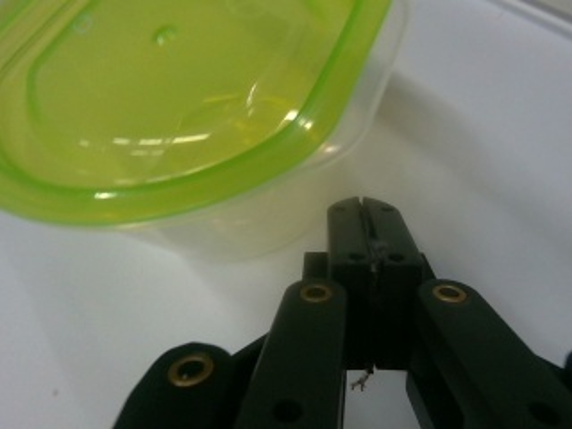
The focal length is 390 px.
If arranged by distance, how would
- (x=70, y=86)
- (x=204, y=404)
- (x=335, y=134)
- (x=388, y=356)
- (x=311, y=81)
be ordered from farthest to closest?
1. (x=70, y=86)
2. (x=311, y=81)
3. (x=335, y=134)
4. (x=388, y=356)
5. (x=204, y=404)

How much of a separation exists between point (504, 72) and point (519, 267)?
0.080 metres

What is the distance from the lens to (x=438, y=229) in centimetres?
12.0

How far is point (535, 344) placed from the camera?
99 mm

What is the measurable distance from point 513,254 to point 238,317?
0.085 m

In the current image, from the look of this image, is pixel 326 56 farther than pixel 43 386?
Yes

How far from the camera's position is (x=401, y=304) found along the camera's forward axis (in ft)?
0.245

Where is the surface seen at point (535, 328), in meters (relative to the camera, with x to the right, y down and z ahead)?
(0.069, 0.031, 0.101)

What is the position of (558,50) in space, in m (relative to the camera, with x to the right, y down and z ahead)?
(0.107, -0.065, 0.143)

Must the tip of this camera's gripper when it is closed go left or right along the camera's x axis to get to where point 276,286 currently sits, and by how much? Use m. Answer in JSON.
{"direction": "left", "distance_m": 0.022}

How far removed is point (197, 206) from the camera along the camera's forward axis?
12.5 centimetres

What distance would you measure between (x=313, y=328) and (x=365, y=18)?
153mm

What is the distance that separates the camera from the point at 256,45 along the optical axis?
0.576 feet

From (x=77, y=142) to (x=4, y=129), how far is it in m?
0.038

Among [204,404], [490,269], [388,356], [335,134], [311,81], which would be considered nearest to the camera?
[204,404]

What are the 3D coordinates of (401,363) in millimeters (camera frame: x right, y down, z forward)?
(23, 30, 76)

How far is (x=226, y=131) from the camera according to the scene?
0.150m

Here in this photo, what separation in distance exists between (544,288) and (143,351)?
4.71 inches

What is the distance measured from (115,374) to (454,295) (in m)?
0.102

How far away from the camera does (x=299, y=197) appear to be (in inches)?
5.04

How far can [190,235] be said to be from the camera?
127 millimetres

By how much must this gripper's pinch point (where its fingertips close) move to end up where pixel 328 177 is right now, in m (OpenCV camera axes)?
(-0.004, -0.019, 0.023)

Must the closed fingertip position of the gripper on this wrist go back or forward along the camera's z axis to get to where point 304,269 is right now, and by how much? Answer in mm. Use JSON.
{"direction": "back", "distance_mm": 25}

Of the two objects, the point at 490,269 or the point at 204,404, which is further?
the point at 490,269

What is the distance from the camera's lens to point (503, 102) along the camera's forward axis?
0.449ft

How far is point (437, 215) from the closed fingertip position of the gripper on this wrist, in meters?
0.032

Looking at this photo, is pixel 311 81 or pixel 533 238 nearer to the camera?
pixel 533 238
